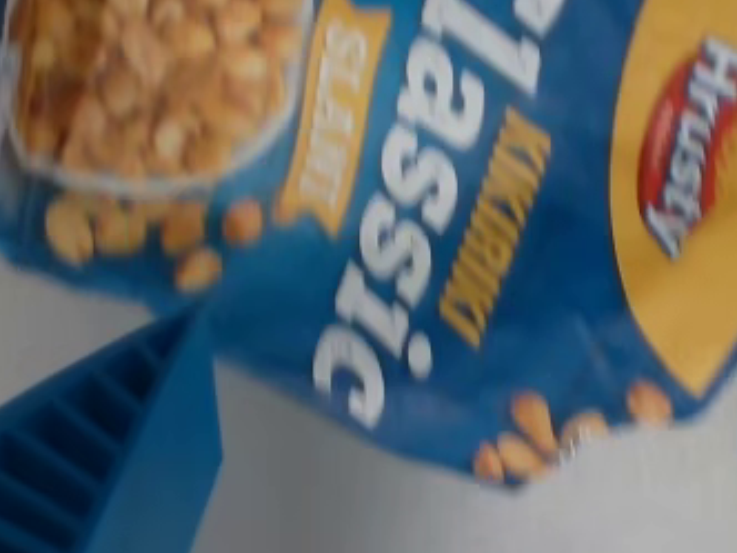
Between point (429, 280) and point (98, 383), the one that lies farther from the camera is point (429, 280).
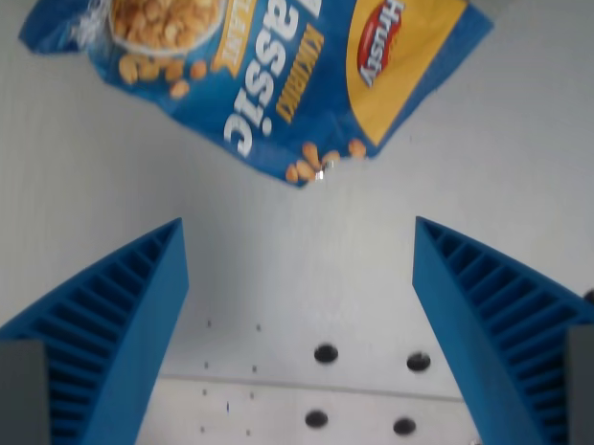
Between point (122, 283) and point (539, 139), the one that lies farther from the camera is point (539, 139).
